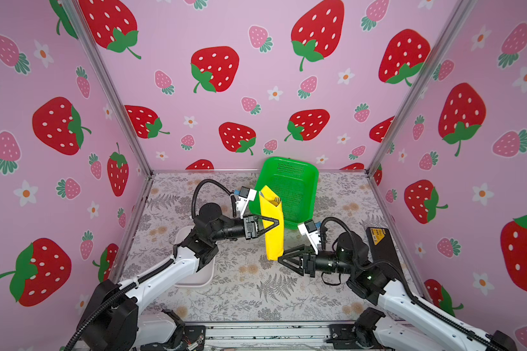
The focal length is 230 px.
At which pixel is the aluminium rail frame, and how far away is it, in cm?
(250, 345), 74.0 cm
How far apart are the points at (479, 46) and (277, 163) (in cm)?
78.1
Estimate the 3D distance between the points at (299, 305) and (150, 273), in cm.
55.5
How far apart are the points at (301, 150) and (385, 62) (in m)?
0.479
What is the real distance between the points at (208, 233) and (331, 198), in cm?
74.9
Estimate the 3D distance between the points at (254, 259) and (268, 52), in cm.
77.8
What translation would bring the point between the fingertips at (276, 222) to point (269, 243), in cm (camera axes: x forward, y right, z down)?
-0.8, -2.1, 6.0
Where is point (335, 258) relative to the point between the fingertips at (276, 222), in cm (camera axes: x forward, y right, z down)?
-4.9, 15.0, 9.0
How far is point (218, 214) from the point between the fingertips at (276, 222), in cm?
18.6
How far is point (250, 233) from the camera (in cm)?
61.6
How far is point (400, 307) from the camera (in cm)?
51.1
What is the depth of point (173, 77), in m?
0.912
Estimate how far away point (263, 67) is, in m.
0.881
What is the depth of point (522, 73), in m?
0.576
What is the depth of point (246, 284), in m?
0.869
